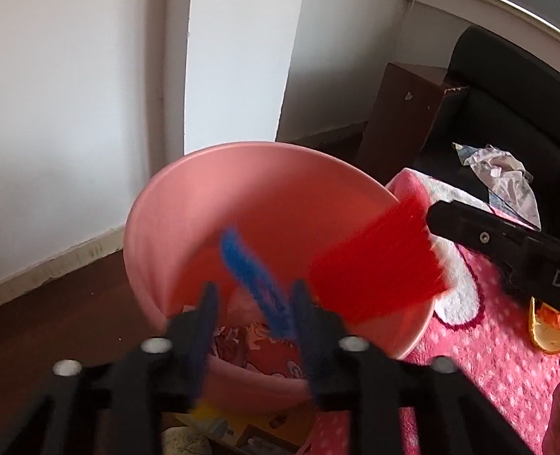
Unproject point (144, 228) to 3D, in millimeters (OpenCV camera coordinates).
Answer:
(-94, 2, 196)

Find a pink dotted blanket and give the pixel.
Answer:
(505, 361)

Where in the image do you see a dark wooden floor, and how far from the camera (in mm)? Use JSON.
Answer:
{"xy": [14, 322], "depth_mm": 525}

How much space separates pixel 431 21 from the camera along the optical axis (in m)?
1.106

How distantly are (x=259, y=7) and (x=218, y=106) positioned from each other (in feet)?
0.752

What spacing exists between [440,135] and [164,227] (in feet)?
2.993

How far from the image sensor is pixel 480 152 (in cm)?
74.8

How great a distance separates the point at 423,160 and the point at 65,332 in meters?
1.030

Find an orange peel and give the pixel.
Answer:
[549,332]

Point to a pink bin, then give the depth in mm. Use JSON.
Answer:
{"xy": [161, 199], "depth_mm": 223}

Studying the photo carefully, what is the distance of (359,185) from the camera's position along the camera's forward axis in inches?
11.00

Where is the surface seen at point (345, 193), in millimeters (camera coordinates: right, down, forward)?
(64, -32, 289)

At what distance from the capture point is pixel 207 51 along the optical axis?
18.98 inches

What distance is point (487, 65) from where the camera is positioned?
2.867ft

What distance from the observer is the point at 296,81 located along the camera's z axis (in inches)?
40.73

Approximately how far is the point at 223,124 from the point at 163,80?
168 millimetres

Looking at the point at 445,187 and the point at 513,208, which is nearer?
the point at 445,187

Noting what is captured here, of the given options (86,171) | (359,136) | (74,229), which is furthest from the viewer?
(359,136)

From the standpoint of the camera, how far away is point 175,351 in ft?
0.248

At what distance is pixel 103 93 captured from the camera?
0.488 meters

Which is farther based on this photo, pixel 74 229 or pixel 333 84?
pixel 333 84
